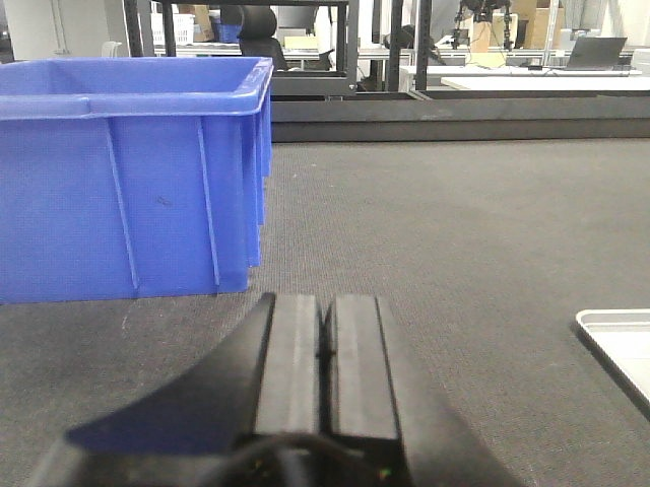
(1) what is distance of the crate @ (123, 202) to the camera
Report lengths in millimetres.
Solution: Around 390 mm.
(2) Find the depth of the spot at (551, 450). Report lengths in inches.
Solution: About 10.8 in.
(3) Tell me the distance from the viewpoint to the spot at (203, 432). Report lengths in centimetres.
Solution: 6.2 cm or so.
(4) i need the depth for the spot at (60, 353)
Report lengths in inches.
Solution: About 14.0 in from the camera.
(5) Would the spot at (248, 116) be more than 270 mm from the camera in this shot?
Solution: yes
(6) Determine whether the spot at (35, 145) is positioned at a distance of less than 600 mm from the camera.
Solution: yes
